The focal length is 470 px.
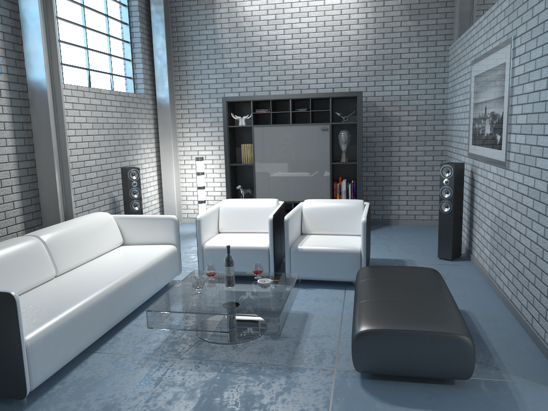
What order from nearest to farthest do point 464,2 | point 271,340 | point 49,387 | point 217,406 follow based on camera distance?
point 217,406 < point 49,387 < point 271,340 < point 464,2

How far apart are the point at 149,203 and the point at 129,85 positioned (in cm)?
174

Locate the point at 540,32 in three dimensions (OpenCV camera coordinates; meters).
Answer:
(1.75, -1.13, 3.11)

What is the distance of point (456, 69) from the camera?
5992 millimetres

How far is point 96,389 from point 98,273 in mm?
1163

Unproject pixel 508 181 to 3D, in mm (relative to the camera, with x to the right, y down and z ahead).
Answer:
(1877, -190, 3795)

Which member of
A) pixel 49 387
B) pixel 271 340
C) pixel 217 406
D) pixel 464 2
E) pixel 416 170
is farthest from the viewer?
pixel 416 170

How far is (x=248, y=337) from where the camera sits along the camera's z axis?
335 centimetres

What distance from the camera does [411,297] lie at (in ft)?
10.2

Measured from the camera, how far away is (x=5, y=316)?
2503 mm

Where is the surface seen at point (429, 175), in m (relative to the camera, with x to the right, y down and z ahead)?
(2.25, -0.43, 6.85)

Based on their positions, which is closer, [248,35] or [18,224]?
[18,224]

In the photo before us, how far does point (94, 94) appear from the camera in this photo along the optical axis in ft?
18.6

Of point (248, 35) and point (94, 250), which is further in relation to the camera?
point (248, 35)

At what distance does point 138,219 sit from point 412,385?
9.90ft

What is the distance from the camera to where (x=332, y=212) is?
4889mm

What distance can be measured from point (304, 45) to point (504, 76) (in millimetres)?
3570

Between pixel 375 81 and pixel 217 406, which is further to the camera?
pixel 375 81

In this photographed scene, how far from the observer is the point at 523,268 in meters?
3.43

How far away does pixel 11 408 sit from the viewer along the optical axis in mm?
2585

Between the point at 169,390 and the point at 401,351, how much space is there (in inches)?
52.6

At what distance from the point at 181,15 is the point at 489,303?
5.84 metres

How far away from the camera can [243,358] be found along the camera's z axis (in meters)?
3.08
